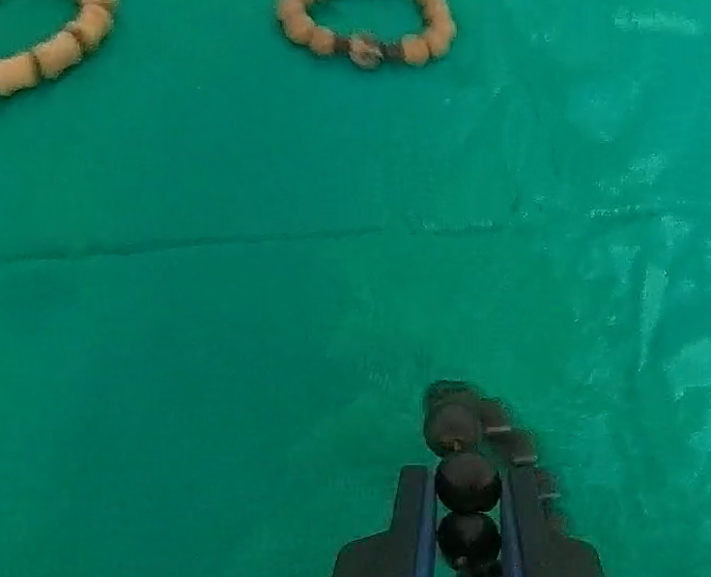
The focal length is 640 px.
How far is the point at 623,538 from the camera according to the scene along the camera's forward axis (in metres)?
0.172

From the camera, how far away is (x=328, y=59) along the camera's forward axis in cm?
24.3

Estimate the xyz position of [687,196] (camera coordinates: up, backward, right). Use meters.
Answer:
(0.041, -0.245, 0.140)

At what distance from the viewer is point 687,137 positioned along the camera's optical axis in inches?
10.36

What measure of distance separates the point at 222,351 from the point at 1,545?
8.6 cm

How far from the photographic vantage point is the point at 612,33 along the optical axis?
0.951ft

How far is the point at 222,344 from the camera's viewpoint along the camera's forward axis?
0.183 m

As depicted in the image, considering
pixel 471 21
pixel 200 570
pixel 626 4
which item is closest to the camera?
pixel 200 570

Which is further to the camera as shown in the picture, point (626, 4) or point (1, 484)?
point (626, 4)

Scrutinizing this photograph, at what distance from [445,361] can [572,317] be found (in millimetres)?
50

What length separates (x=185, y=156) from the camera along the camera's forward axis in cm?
21.1

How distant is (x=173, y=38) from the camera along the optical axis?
0.236m

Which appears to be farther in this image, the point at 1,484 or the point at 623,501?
the point at 623,501

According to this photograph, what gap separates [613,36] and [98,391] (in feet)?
0.921

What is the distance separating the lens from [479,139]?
23.7cm

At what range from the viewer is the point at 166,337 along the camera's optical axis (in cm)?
18.1

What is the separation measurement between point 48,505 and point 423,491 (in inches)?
4.28

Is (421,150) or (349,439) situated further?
(421,150)

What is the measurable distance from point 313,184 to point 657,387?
136 millimetres

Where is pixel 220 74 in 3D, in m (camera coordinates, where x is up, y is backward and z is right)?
(0.081, -0.231, -0.053)

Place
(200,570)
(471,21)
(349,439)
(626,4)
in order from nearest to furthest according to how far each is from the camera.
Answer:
(200,570), (349,439), (471,21), (626,4)

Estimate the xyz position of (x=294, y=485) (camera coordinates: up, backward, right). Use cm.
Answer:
(-5.3, -16.7, -1.7)

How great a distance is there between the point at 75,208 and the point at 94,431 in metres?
0.074
